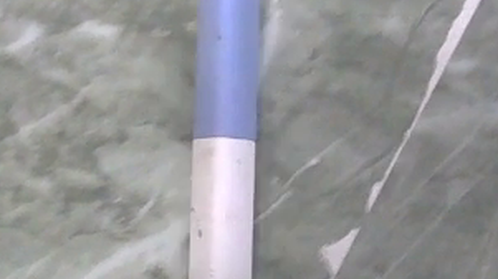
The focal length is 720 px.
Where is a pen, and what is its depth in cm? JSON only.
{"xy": [222, 230], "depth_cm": 14.6}
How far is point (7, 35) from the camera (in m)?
0.145
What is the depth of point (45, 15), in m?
0.146
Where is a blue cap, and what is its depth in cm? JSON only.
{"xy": [227, 58], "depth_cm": 14.3}
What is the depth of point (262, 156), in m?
0.152
